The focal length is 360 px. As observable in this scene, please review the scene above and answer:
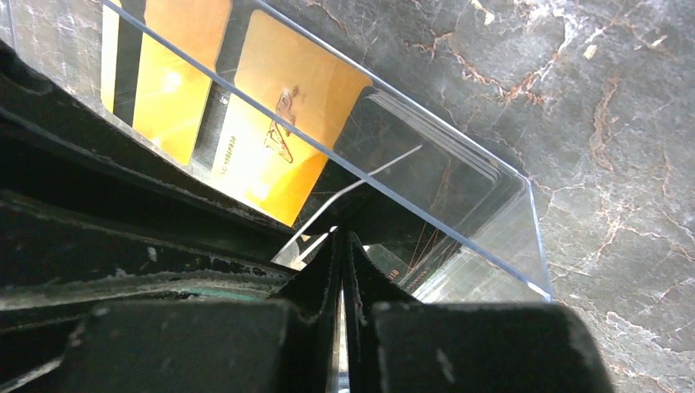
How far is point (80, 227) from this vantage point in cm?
6.0

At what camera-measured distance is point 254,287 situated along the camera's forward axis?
0.091 m

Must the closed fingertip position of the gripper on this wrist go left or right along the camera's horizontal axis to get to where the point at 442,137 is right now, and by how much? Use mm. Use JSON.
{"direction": "right", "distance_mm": 38}

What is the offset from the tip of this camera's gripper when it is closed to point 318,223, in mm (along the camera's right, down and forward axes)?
(-12, -5, 18)

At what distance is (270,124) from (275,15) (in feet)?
0.145

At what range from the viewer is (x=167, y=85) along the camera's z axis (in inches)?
6.59

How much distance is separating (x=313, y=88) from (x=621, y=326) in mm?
160

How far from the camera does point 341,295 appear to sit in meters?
0.086

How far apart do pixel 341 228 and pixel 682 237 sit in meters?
0.127

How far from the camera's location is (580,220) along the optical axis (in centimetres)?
13.1

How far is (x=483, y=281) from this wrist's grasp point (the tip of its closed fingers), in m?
0.067

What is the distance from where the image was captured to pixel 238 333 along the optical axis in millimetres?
32

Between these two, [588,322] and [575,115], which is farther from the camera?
[588,322]

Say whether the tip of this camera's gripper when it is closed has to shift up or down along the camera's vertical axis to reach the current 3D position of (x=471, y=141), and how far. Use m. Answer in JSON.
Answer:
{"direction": "up", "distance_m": 0.038}

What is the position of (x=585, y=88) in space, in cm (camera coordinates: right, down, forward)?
(7.6, -3.5, 11.1)

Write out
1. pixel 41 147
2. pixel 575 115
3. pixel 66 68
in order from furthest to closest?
pixel 66 68, pixel 575 115, pixel 41 147

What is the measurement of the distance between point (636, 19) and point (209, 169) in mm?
177

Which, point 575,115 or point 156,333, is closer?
point 156,333

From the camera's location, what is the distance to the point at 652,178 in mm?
116

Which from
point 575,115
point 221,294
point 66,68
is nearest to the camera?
point 221,294

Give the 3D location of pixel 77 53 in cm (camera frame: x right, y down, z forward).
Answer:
(-14.0, -7.6, 18.3)

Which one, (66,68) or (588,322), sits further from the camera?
(66,68)

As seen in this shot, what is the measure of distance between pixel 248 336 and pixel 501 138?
120 mm

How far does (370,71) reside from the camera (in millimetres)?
133

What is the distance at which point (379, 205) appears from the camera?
0.154m

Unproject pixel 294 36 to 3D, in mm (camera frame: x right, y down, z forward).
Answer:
(-20, -63, 137)

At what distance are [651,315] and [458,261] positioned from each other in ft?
0.246
